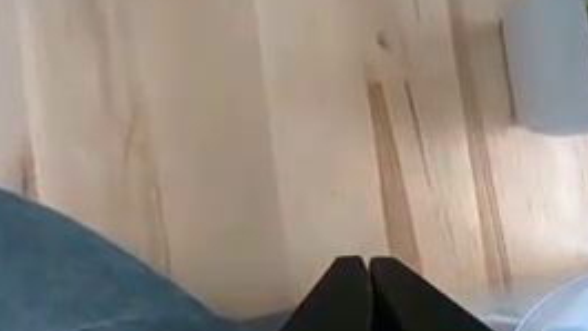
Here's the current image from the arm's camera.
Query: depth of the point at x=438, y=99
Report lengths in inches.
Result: 12.2 inches
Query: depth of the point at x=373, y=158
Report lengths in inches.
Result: 11.8 inches
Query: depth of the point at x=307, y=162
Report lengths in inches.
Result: 11.5 inches
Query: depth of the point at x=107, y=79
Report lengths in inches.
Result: 10.8 inches
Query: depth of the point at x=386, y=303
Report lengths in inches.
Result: 3.4 inches
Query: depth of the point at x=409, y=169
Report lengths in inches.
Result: 12.0 inches
